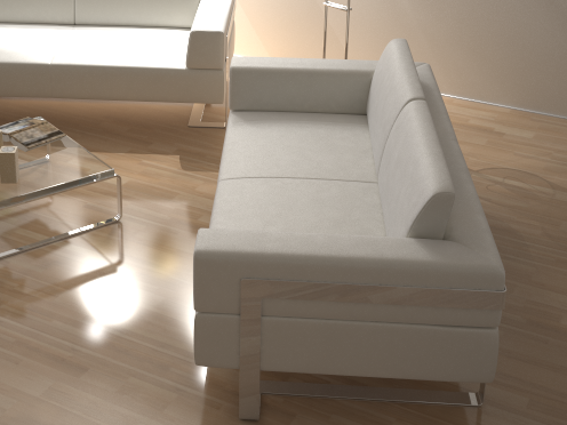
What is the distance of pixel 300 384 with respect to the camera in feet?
11.1

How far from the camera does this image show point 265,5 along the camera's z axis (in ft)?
19.6

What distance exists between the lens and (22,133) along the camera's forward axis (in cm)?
435

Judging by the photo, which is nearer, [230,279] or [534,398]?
[230,279]

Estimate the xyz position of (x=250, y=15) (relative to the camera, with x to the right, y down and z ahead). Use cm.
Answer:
(-19, -120, 606)

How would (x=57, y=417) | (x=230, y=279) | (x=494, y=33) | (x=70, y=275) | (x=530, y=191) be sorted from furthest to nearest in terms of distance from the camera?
(x=494, y=33), (x=530, y=191), (x=70, y=275), (x=57, y=417), (x=230, y=279)

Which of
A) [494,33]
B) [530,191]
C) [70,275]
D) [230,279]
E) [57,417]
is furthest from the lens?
[494,33]

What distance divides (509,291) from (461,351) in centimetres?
92

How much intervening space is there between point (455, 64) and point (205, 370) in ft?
9.31

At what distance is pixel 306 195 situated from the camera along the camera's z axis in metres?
3.69

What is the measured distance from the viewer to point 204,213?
440cm

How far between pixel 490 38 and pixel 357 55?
2.61ft

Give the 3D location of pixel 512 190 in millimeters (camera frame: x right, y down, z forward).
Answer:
(1036, -110, 4698)

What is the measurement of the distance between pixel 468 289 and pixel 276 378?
0.77 meters

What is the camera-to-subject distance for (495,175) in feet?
15.8

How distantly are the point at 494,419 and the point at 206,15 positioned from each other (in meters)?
2.60

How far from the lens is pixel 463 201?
3.30 m

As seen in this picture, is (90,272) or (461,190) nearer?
(461,190)

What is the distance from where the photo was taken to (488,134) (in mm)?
5259

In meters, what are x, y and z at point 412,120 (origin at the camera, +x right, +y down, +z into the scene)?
(0.44, -0.32, 3.51)

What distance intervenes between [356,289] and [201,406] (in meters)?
0.67

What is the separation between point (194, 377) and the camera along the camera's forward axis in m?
3.40

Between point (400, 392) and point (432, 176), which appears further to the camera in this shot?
point (400, 392)
